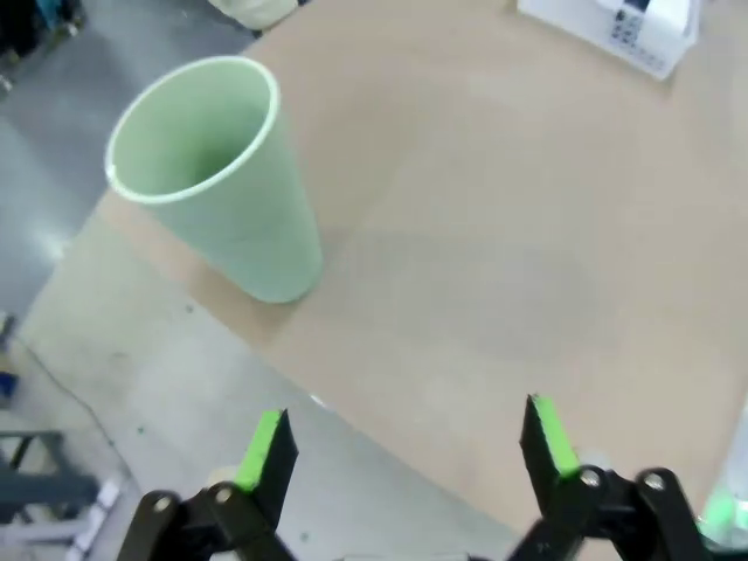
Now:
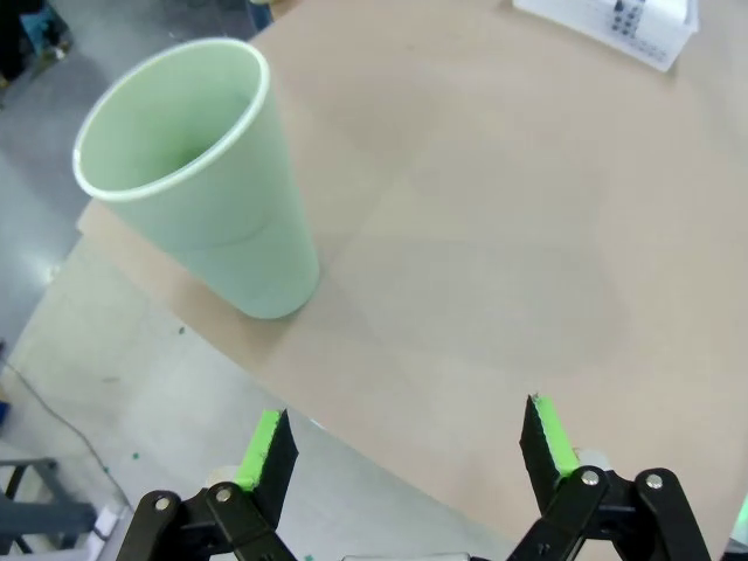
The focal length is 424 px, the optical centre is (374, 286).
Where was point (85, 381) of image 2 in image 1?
[94, 356]
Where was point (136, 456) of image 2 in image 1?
[141, 430]
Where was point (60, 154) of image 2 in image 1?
[73, 133]
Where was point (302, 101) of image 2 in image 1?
[311, 99]
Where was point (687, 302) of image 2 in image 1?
[665, 304]
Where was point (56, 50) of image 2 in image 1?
[69, 27]
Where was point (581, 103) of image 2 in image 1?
[576, 109]
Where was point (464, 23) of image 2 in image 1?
[469, 27]
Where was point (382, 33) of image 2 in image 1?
[390, 34]
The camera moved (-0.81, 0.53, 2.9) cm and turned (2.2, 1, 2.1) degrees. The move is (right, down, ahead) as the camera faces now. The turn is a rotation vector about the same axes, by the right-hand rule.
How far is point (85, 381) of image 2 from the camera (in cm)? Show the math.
In image 1: (94, 356)
Lens distortion: too large to triangulate
Depth ≈ 117.1 cm
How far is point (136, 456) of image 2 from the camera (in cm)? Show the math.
In image 1: (141, 430)
Lens distortion: too large to triangulate
Depth ≈ 107.7 cm
